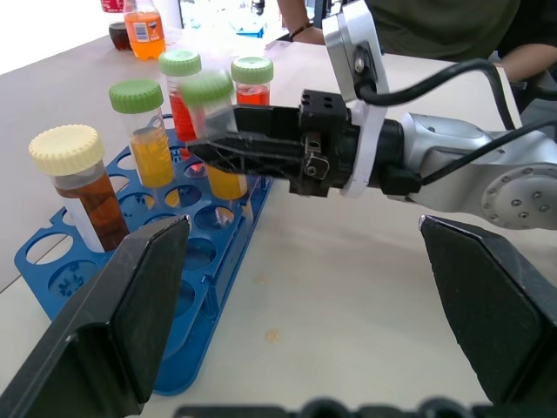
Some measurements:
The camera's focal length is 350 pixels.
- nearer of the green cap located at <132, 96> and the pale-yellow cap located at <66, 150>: the pale-yellow cap
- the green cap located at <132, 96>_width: 3.3 cm
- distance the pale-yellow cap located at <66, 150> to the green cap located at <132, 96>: 6.0 cm
